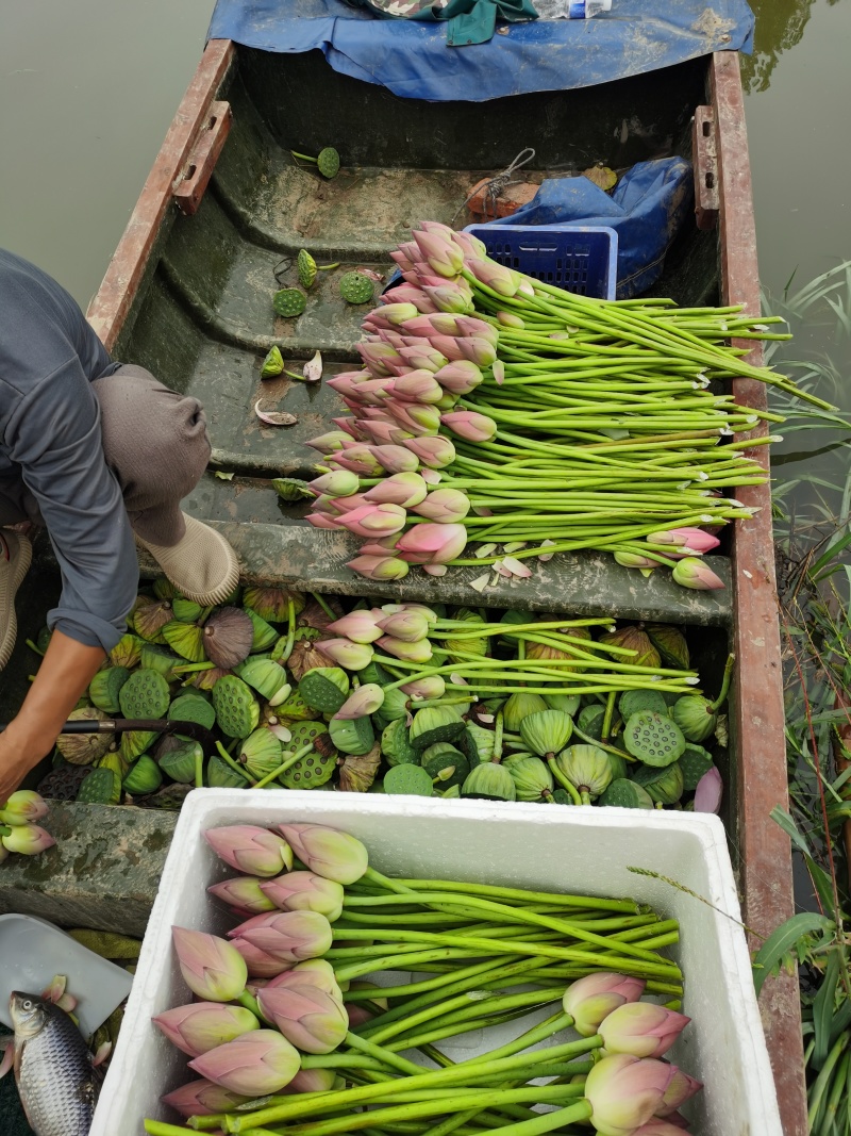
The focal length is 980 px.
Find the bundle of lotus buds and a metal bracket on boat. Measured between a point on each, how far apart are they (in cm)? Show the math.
Bundle of lotus buds: pixel (537, 423), depth ~ 128.2 cm
Metal bracket on boat: pixel (704, 168), depth ~ 159.8 cm
Offset across the image ~ 55.5 cm
Depth offset = 159.8 - 128.2 = 31.6 cm
Total distance = sqrt(offset across the image**2 + depth offset**2) = sqrt(55.5**2 + 31.6**2) = 63.9 cm
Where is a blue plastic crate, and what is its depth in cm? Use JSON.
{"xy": [556, 254], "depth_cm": 160.3}
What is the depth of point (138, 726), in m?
1.253
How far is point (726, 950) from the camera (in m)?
0.827
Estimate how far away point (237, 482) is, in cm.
159.1
